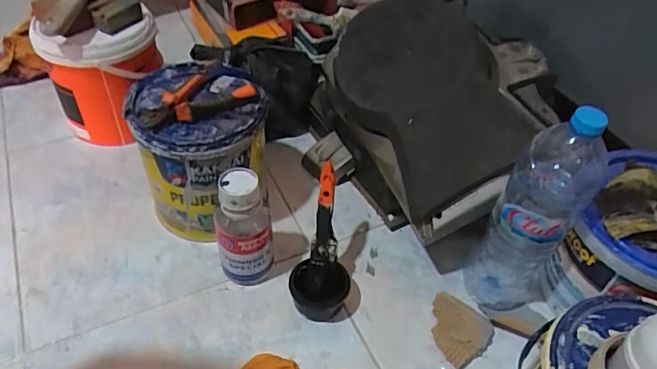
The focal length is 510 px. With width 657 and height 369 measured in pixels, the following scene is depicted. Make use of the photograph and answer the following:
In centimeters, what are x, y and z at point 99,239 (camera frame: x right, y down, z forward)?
(-34.5, 8.3, 76.3)

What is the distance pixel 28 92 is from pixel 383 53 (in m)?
0.729

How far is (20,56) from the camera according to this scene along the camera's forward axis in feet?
3.224

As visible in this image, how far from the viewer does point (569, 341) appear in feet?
1.524

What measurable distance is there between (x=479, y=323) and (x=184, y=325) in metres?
0.396

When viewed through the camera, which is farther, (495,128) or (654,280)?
(495,128)

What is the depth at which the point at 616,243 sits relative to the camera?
22.24 inches

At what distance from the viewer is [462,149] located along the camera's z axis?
64.7cm

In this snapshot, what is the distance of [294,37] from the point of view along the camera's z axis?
99.7cm

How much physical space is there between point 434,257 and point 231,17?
1.985 ft

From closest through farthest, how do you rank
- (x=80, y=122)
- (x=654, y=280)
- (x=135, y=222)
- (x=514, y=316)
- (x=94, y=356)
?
1. (x=654, y=280)
2. (x=94, y=356)
3. (x=514, y=316)
4. (x=135, y=222)
5. (x=80, y=122)

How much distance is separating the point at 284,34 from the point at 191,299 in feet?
1.809

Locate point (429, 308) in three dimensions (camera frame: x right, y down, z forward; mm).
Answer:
(141, 172, 703)

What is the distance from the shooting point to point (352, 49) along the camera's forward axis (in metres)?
0.717

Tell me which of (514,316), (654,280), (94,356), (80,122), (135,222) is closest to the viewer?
(654,280)

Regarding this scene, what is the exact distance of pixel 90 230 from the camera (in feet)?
2.538

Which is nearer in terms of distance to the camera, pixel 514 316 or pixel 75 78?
pixel 514 316

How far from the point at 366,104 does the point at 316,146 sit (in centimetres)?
19.1

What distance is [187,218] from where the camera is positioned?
734 mm

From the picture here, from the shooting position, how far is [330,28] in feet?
3.294

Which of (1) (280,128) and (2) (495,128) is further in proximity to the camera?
(1) (280,128)

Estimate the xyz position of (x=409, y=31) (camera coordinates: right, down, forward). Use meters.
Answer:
(0.110, -0.208, 0.689)

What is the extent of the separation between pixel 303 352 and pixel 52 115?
663 mm
